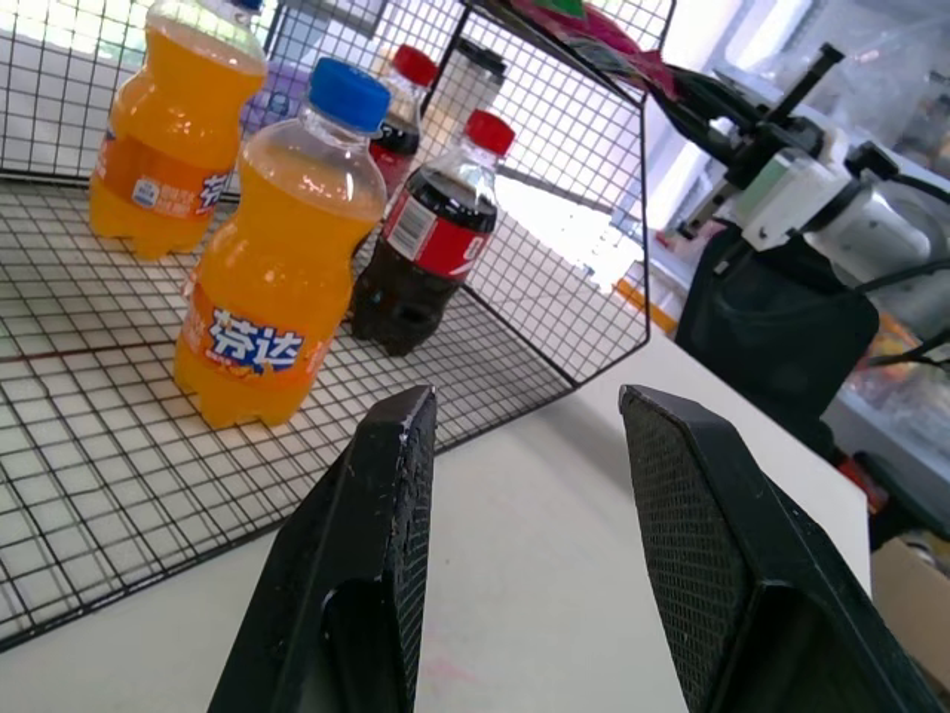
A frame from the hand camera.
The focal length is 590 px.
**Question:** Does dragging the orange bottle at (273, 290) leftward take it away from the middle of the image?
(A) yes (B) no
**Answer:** (A)

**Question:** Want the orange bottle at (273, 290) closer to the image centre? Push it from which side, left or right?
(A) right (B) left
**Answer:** (B)

